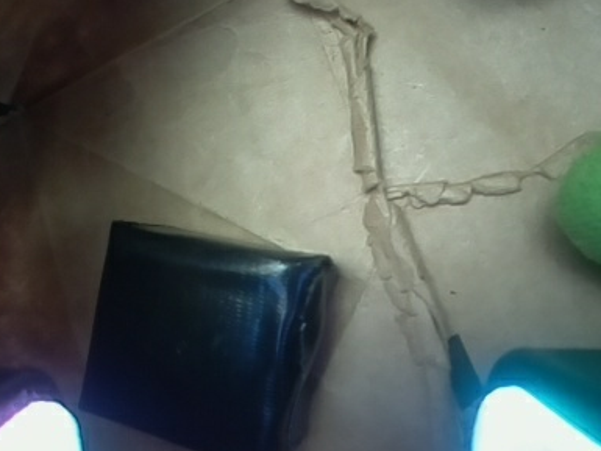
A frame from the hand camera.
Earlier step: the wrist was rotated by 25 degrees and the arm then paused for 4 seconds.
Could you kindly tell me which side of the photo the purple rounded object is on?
The rounded object is green rather than purple, and it is at the right edge of the photo.
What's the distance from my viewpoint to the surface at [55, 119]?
5.2 in
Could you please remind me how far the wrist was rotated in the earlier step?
The wrist was rotated by 25 degrees.
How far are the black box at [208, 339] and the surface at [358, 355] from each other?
1.3 in
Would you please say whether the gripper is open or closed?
The gripper is open.
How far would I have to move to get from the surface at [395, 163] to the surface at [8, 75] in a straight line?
3.8 in
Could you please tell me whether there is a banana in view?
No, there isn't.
